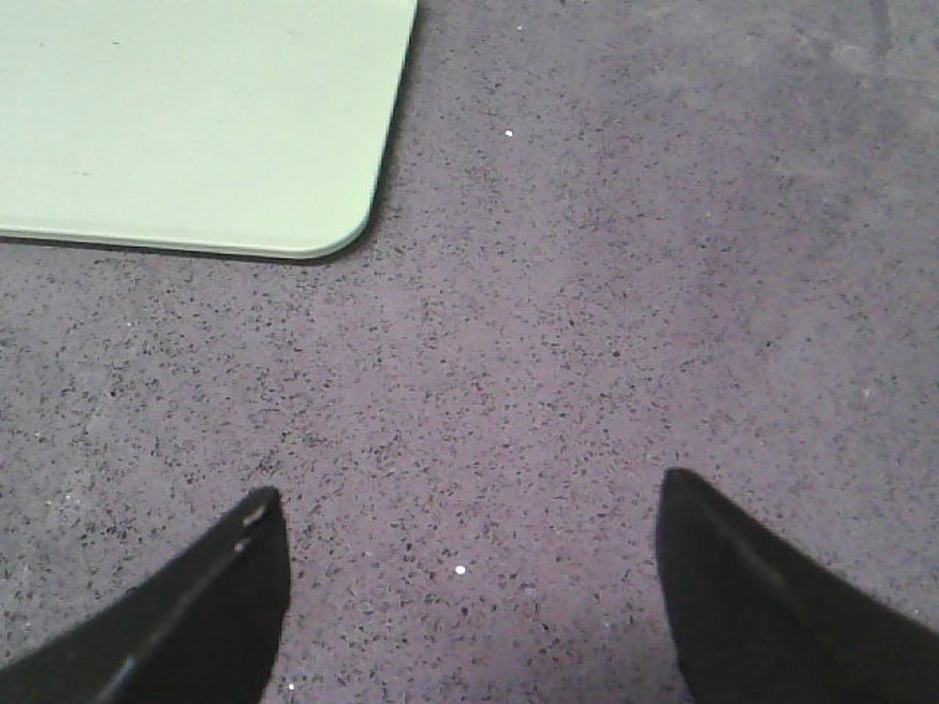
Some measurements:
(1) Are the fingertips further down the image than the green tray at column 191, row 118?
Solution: yes
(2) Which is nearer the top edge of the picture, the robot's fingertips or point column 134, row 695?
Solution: the robot's fingertips
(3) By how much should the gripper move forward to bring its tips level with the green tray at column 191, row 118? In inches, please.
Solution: roughly 14.1 in
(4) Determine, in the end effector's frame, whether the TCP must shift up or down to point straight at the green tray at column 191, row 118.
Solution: up
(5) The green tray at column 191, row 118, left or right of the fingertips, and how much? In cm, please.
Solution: left 17.1 cm
